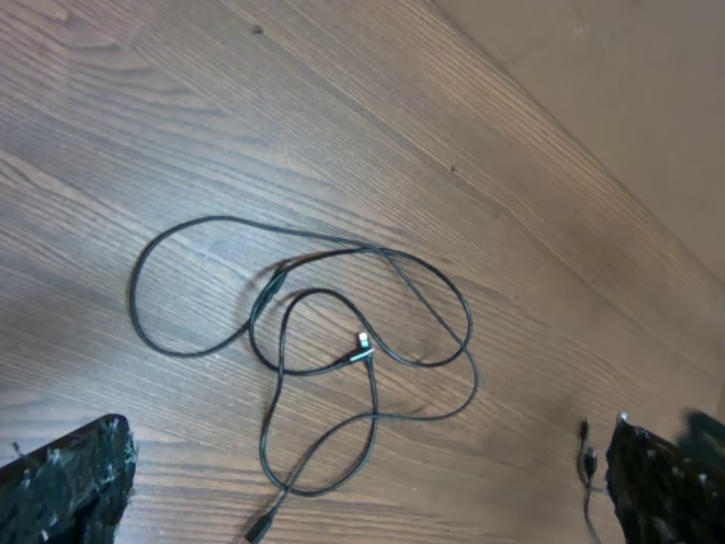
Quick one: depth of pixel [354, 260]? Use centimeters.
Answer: Roughly 52.7 cm from the viewpoint.
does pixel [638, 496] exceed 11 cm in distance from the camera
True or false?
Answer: false
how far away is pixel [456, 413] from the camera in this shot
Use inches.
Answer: About 23.7 in from the camera.
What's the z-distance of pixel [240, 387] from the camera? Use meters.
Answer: 0.473 m or so.
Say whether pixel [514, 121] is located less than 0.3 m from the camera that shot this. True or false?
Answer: false
